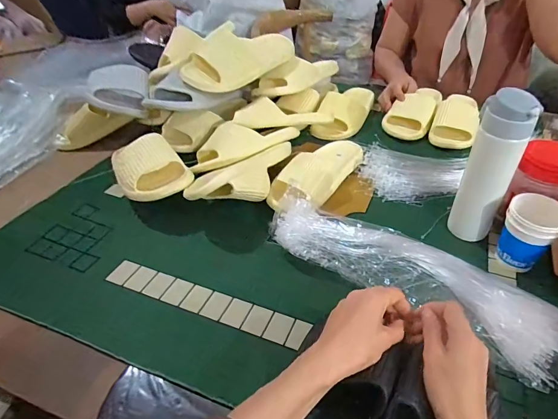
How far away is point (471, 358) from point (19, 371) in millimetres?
507

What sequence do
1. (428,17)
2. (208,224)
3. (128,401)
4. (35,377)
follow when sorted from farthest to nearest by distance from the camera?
(428,17) > (208,224) > (35,377) > (128,401)

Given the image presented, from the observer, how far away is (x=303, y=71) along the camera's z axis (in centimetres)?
85.2

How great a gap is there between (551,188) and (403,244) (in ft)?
0.76

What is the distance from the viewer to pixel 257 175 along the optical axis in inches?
23.80

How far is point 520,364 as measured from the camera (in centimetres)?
36.5

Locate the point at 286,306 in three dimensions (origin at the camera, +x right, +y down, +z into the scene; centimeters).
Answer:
(1.5, 16.7, 61.4)

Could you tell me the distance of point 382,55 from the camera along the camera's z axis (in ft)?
3.28

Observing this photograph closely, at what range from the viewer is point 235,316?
478mm

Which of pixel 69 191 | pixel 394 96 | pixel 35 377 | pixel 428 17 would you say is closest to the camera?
pixel 35 377

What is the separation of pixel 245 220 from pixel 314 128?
325 mm

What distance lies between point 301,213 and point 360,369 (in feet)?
0.88

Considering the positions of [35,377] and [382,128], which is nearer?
[35,377]

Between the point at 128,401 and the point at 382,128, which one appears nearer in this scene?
the point at 128,401

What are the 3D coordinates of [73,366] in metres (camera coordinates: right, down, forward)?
(-0.250, 0.195, 0.472)

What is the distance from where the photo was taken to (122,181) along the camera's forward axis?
0.65 metres

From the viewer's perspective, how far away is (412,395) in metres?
0.34

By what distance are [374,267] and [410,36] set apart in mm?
829

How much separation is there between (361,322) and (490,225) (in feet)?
1.08

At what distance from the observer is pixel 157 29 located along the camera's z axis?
1.47 meters

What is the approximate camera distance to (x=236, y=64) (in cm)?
77.4

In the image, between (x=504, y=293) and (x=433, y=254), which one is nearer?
(x=504, y=293)

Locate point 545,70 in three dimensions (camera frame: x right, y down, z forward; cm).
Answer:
(89.6, -46.8, 110.8)
